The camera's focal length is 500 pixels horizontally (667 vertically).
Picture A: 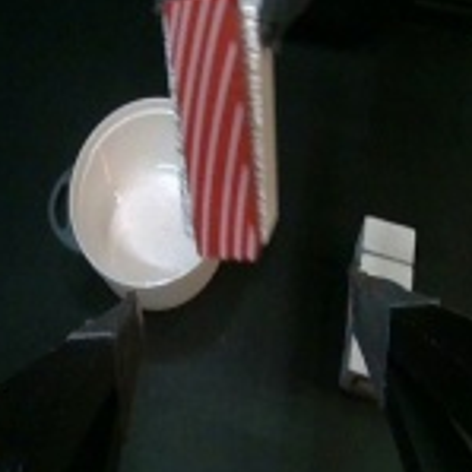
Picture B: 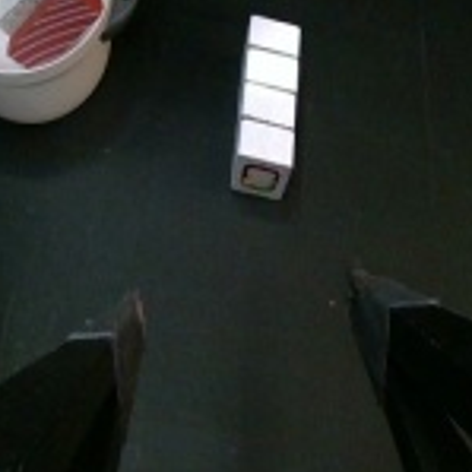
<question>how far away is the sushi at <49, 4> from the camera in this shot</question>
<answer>Depth: 42.9 cm.</answer>
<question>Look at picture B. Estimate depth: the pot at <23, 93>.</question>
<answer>40.8 cm or so.</answer>
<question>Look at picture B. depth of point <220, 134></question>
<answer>Roughly 47.3 cm.</answer>
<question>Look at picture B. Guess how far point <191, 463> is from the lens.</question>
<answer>38.8 cm from the camera.</answer>
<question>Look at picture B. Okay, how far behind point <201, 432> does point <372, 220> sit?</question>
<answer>Approximately 7.4 cm.</answer>
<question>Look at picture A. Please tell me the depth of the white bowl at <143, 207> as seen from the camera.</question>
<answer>Maybe 49.1 cm.</answer>
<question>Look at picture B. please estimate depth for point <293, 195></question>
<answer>Its depth is about 46.6 cm.</answer>
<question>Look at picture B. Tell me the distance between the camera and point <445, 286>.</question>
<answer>It's 46.0 cm away.</answer>
